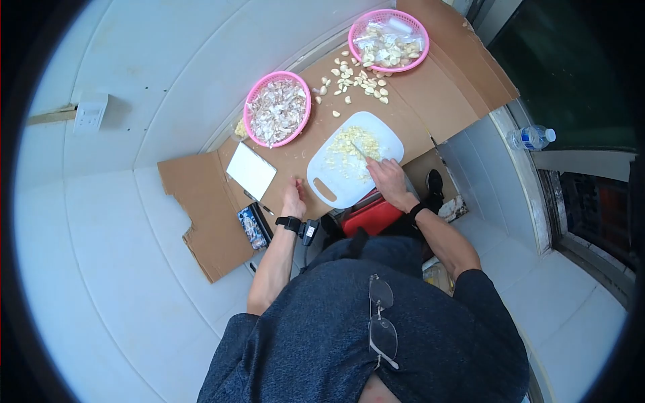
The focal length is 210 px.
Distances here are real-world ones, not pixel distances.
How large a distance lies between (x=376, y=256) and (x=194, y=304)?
53.9 centimetres

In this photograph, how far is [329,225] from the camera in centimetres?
145.7

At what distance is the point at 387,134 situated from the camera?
0.588m

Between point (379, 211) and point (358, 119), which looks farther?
point (379, 211)

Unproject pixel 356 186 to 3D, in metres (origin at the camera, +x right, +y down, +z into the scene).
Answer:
(0.088, -0.070, 0.656)

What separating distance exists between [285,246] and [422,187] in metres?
1.170

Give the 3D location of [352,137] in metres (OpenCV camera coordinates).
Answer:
(0.072, -0.216, 0.611)

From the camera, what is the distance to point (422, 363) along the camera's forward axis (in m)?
0.152

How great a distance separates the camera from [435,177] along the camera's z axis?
1276 mm

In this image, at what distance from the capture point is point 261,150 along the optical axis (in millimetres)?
713

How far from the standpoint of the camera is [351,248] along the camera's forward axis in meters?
0.472

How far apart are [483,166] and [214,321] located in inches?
46.50

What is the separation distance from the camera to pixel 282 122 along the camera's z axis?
58.7cm

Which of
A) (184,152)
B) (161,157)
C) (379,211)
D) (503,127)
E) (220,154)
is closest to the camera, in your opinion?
(503,127)

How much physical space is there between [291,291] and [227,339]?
0.152 meters

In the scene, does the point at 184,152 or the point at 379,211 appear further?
the point at 379,211

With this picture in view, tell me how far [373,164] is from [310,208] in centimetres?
26.5

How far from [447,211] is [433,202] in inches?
6.79

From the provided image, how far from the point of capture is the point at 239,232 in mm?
730

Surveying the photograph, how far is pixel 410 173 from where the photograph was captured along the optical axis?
1362 mm

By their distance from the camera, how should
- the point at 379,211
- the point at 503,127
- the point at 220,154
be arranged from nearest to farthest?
the point at 503,127 → the point at 220,154 → the point at 379,211

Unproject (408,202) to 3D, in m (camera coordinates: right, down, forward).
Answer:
(0.215, -0.015, 0.532)

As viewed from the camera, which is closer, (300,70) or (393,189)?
(393,189)
